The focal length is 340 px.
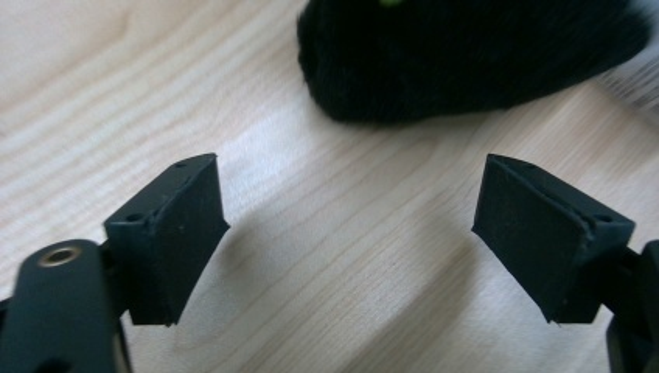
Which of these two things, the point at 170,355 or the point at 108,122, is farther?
the point at 108,122

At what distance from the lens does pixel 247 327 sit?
0.095 metres

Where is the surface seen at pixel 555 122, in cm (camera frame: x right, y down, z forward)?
(8.3, -2.3, 12.2)

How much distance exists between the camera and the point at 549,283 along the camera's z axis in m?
0.068

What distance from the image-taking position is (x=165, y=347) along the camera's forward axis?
9.2cm

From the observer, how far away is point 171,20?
14.1 centimetres

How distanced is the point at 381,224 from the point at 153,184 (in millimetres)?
65

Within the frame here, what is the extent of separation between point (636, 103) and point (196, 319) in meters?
0.168

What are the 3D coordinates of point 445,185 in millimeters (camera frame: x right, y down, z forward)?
(39, 0, 112)

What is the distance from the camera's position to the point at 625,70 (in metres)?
0.122

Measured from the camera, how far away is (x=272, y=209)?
10.8 cm

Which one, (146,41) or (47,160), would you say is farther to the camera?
(146,41)

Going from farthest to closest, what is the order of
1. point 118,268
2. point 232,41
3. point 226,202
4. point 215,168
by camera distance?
1. point 232,41
2. point 226,202
3. point 215,168
4. point 118,268

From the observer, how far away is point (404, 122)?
4.76 inches

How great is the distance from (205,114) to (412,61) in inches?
2.95

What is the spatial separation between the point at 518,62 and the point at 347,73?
2.21 inches

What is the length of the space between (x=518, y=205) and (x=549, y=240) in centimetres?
1.0

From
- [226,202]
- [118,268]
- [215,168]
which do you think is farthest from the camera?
[226,202]

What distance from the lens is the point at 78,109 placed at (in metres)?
0.123

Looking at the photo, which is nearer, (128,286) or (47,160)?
(128,286)

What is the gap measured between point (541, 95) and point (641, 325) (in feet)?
0.289

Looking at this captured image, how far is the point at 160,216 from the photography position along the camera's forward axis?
0.063 meters

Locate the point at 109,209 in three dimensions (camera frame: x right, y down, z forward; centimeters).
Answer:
(-7.0, 0.7, 10.8)
